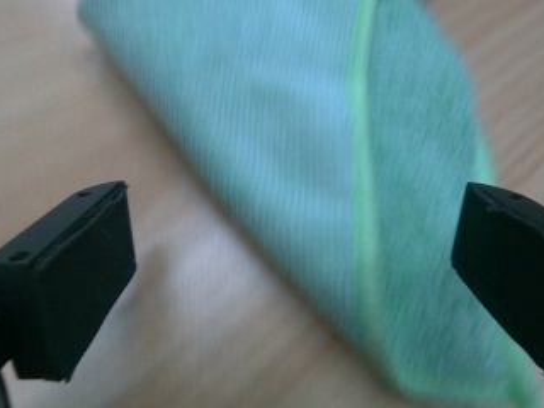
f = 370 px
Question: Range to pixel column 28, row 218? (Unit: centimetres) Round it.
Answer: 12

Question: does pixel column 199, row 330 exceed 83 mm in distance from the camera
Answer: Yes

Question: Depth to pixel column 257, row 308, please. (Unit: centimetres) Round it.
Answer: 11

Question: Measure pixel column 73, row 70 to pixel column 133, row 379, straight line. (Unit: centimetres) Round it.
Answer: 12

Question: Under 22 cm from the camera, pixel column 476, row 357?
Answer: Yes

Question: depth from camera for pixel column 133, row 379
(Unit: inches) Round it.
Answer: 4

